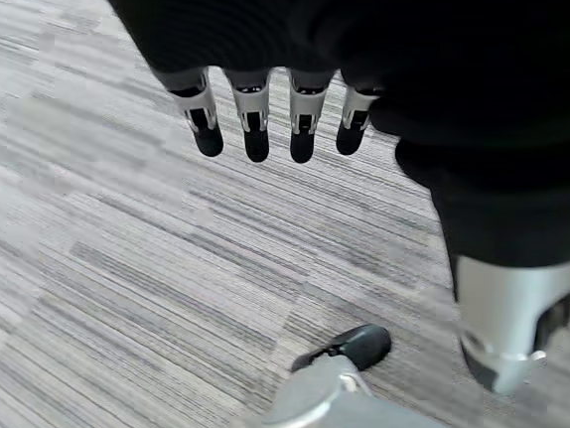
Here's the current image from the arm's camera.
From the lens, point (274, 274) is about 62.2 centimetres away.
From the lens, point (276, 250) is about 64.3 centimetres away.
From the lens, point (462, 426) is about 48.7 centimetres away.
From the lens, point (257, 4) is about 5.3 centimetres away.
